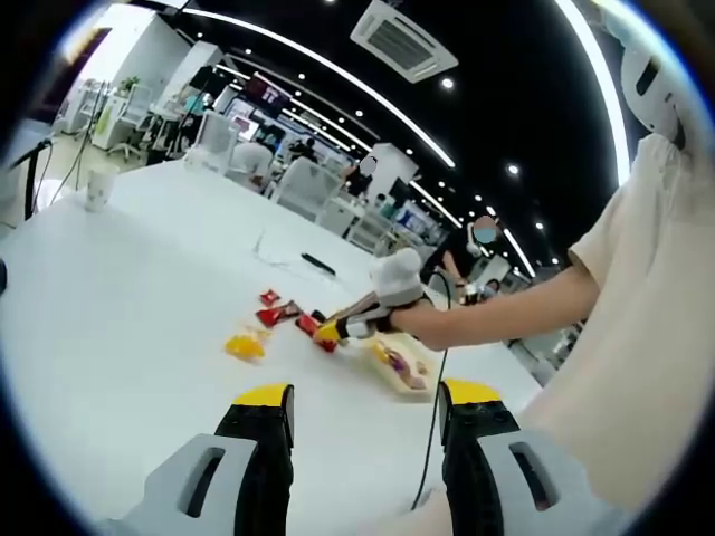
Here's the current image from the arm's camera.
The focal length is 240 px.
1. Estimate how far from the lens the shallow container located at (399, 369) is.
18.0 inches
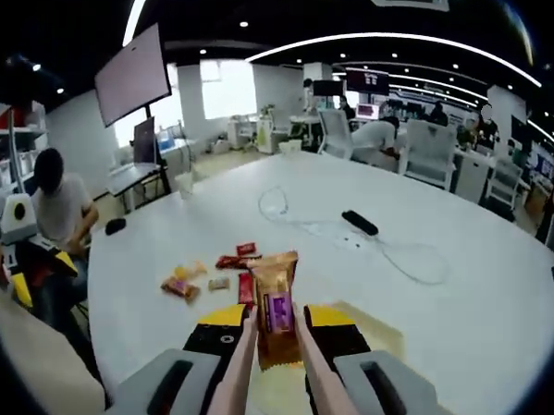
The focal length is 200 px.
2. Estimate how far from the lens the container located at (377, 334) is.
8.4 inches
